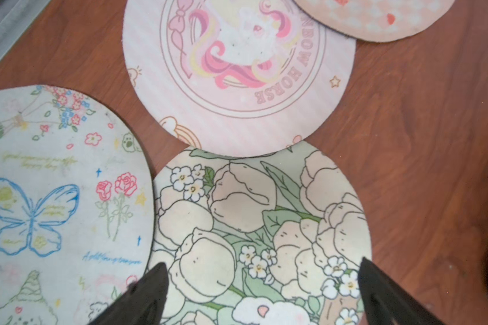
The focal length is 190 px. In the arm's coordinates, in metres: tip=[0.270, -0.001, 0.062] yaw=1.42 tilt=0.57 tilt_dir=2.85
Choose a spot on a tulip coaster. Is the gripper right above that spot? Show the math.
Tulip coaster: pixel (261, 234)
Spot straight below the gripper: (259, 237)
Gap right in the picture ≈ 0.002 m
Gap up in the picture ≈ 0.002 m
Picture right, in the arm's axes = (cos(yaw), sin(yaw)) = (cos(1.42), sin(1.42)) = (0.150, 0.989)
Picture up, in the arm's axes = (-sin(yaw), cos(yaw)) = (-0.989, 0.150)
Move = gap right × picture right + gap up × picture up = 0.002 × (0.150, 0.989) + 0.002 × (-0.989, 0.150) = (-0.002, 0.002) m
Goal = tip + move = (0.270, -0.001) + (-0.002, 0.002) = (0.268, 0.001) m
Distance to move = √((-0.002)² + 0.002²) = 0.003 m
Lined up (within 0.02 m)? 0.003 < 0.02, so yes
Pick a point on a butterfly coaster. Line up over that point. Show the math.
Butterfly coaster: pixel (62, 204)
Spot straight below the gripper: (259, 237)
Gap right in the picture ≈ -0.137 m
Gap up in the picture ≈ 0.024 m
Picture right, in the arm's axes = (cos(yaw), sin(yaw)) = (cos(1.42), sin(1.42)) = (0.150, 0.989)
Picture up, in the arm's axes = (-sin(yaw), cos(yaw)) = (-0.989, 0.150)
Move = gap right × picture right + gap up × picture up = -0.137 × (0.150, 0.989) + 0.024 × (-0.989, 0.150) = (-0.044, -0.132) m
Goal = tip + move = (0.270, -0.001) + (-0.044, -0.132) = (0.226, -0.133) m
Distance to move = √((-0.044)² + (-0.132)²) = 0.139 m
Lined up before moving (within 0.02 m)? 0.139 ≥ 0.02, so no
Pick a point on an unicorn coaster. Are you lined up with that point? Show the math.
Unicorn coaster: pixel (237, 61)
Spot straight below the gripper: (259, 237)
Gap right in the picture ≈ -0.017 m
Gap up in the picture ≈ 0.123 m
Picture right, in the arm's axes = (cos(yaw), sin(yaw)) = (cos(1.42), sin(1.42)) = (0.150, 0.989)
Picture up, in the arm's axes = (-sin(yaw), cos(yaw)) = (-0.989, 0.150)
Move = gap right × picture right + gap up × picture up = -0.017 × (0.150, 0.989) + 0.123 × (-0.989, 0.150) = (-0.124, 0.002) m
Goal = tip + move = (0.270, -0.001) + (-0.124, 0.002) = (0.146, 0.001) m
Distance to move = √((-0.124)² + 0.002²) = 0.124 m
Lined up (within 0.02 m)? 0.124 ≥ 0.02, so no
